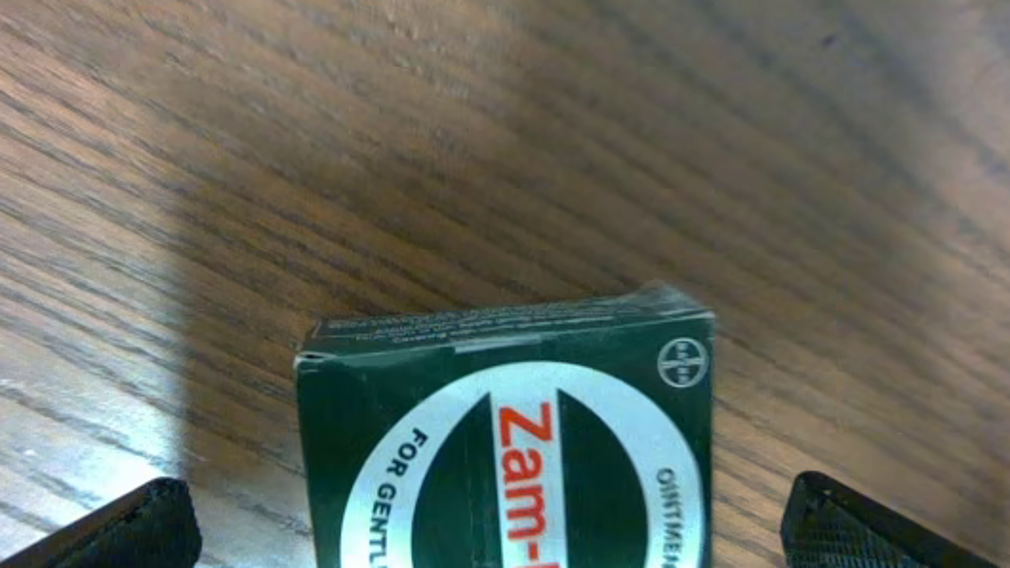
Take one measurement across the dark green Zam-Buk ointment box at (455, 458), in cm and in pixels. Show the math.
Physical size ≈ 6.0 cm
Edge pixels: (305, 458), (709, 458)
Apparent size = 709 - 305 = 404 px
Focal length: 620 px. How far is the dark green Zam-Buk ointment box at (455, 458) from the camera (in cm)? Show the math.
Depth = focal length × physical size / apparent size = 620 × 6.0 / 404 = 9.2 cm
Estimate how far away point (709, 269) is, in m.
0.12
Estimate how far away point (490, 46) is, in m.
0.11
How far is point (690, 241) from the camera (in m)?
0.12
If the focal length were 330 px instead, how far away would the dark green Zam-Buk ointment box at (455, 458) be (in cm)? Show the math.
Depth = focal length × physical size / apparent size = 330 × 6.0 / 404 = 4.9 cm
